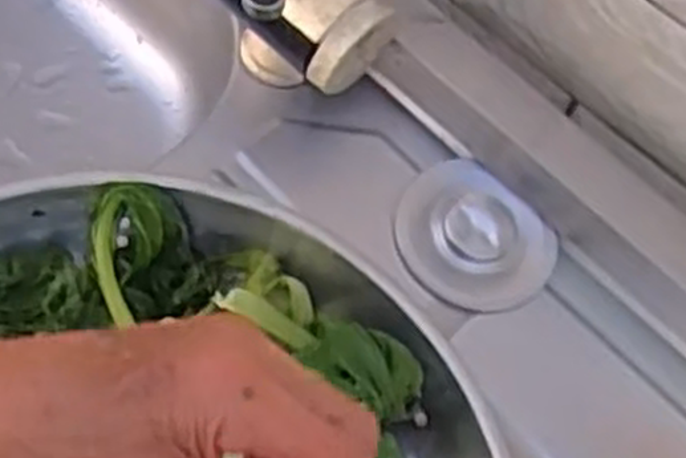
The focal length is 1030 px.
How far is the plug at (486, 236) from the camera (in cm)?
55.3
